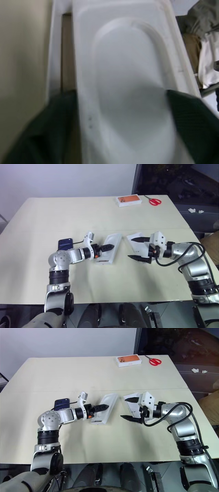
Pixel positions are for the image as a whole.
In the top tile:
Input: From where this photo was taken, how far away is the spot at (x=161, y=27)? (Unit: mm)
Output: I'd estimate 115 millimeters.
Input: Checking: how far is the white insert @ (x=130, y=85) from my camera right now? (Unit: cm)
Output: Approximately 9.9 centimeters.
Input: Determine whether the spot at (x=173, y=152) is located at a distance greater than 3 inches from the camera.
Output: Yes
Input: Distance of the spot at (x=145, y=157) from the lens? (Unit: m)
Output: Its depth is about 0.087 meters.
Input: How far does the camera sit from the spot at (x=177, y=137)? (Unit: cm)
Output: About 9.4 centimeters from the camera.
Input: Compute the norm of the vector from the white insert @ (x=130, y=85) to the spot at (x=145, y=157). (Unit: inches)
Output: About 1.9 inches, straight-line.
